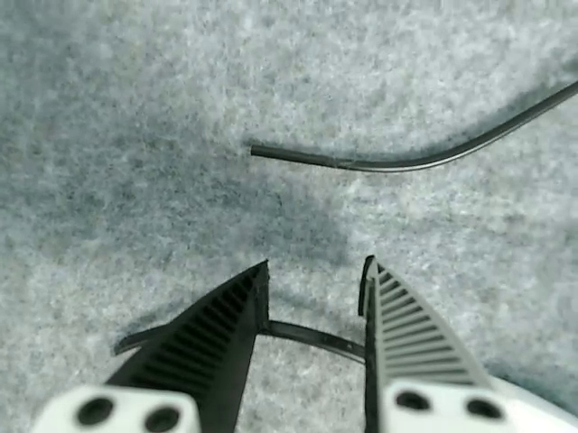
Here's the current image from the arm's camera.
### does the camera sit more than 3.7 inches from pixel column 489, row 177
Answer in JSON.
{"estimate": true}

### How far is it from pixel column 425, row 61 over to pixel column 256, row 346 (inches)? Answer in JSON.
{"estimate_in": 4.2}

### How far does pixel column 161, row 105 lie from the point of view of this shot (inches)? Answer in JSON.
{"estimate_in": 5.1}

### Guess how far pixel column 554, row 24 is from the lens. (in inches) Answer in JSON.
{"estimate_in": 4.9}

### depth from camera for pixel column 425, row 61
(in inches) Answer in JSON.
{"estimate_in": 5.0}

